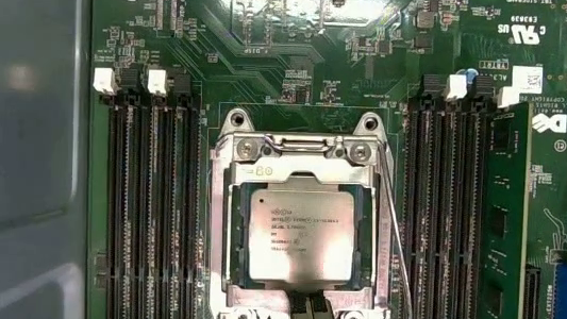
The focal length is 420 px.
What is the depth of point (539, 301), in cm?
18.5
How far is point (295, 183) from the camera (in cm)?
17.4
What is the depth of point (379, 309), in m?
0.18
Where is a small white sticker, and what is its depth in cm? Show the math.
Position in the image: (527, 78)
Endpoints: (513, 80), (542, 80)
Apparent span = 542 - 513 = 29 px
Actual span ~ 1.3 cm
Distance = focal length * actual span / apparent span = 420 * 1.3 / 29 = 18.8 cm
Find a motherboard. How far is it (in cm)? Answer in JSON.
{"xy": [339, 88], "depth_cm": 18.1}
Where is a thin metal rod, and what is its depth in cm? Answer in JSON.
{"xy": [382, 150], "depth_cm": 17.7}
